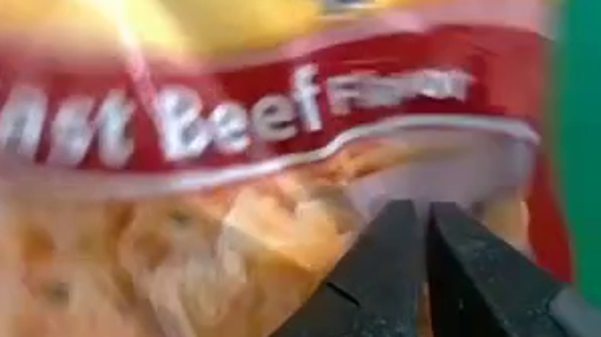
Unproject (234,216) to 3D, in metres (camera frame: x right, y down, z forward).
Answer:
(-0.011, 0.008, 0.115)

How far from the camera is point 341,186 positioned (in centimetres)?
11.5

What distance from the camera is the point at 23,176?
118 millimetres

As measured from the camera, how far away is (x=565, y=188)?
13.5 centimetres

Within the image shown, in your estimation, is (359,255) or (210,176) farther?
(210,176)

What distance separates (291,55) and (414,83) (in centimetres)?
2.2

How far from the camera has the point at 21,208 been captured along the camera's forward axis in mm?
119

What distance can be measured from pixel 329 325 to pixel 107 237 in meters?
0.061

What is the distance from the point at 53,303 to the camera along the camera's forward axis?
119 mm

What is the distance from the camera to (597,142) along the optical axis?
13.5 cm

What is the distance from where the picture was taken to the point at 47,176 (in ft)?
0.385

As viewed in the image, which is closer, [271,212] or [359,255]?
[359,255]

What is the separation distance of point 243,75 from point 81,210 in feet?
0.116

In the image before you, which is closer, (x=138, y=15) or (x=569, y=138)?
(x=138, y=15)

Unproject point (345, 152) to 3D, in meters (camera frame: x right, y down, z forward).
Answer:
(0.008, -0.003, 0.115)

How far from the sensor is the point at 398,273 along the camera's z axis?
0.259 ft

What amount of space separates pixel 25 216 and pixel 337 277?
0.213 ft
